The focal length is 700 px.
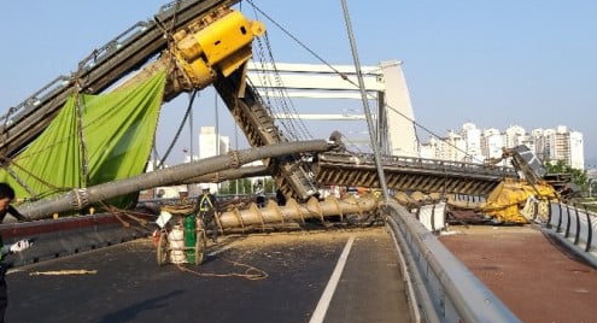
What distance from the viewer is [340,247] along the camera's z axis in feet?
64.7

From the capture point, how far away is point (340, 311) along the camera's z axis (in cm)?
952

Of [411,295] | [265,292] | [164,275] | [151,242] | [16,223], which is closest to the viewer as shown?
[411,295]

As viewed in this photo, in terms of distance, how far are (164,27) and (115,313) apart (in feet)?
53.2

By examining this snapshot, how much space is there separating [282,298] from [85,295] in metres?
3.21

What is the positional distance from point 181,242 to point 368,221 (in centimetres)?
1416

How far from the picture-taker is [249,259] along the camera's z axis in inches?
656

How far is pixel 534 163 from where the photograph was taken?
99.5 feet

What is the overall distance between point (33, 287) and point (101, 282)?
1209mm

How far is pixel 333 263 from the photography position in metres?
15.7

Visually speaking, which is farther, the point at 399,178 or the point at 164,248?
the point at 399,178

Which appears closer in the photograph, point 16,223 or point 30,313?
point 30,313

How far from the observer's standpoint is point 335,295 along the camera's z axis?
10909 millimetres

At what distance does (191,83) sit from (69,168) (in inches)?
208

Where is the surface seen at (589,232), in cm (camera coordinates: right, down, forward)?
(648, 157, 1579)

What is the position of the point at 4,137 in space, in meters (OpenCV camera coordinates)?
(-9.80, -0.78, 23.00)

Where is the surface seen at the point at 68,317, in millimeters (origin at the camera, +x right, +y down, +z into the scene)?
(-3054, 2071, 9202)

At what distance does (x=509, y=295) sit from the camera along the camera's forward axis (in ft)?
34.9

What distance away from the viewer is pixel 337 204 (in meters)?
25.1

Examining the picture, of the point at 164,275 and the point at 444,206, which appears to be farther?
the point at 444,206

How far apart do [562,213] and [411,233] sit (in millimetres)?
13998

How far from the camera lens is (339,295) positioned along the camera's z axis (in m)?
10.9

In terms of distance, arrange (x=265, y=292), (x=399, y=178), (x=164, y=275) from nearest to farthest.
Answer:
1. (x=265, y=292)
2. (x=164, y=275)
3. (x=399, y=178)
